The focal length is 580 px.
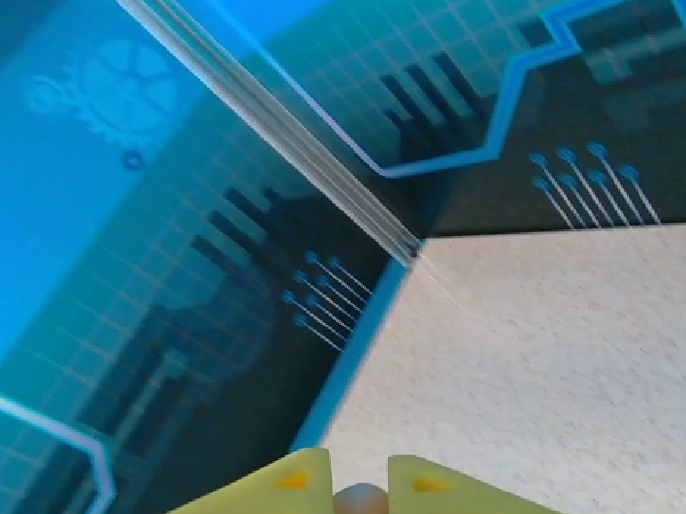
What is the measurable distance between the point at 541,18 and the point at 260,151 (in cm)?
46.2

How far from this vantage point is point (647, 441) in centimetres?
51.2

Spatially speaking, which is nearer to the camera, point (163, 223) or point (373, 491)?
point (373, 491)

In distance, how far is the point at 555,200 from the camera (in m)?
0.71

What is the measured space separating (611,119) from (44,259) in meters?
0.65

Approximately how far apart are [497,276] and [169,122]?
1.612 feet

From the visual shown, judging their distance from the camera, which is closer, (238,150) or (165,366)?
(165,366)

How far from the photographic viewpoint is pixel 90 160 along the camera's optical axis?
725mm

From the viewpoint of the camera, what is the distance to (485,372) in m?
0.70

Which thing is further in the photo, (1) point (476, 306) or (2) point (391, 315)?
(2) point (391, 315)

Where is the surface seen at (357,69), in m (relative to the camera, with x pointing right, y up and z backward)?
(0.018, 0.226, -0.698)

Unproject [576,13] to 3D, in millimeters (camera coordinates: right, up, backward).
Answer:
(202, 210, -493)

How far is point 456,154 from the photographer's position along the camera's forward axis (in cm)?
74.1

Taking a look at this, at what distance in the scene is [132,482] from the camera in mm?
746

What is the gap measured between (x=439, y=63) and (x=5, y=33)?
19.73 inches

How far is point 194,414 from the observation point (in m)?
0.80

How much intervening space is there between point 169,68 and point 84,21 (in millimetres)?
114

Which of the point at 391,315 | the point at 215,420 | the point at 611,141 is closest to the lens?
the point at 611,141

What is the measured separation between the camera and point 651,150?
0.57m

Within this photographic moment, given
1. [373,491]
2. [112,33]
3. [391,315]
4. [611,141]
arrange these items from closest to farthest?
[373,491], [611,141], [112,33], [391,315]

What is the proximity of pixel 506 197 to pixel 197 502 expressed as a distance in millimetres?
738

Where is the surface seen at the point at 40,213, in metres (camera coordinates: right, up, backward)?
(-0.362, 0.052, -0.692)

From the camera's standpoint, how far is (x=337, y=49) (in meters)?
0.69
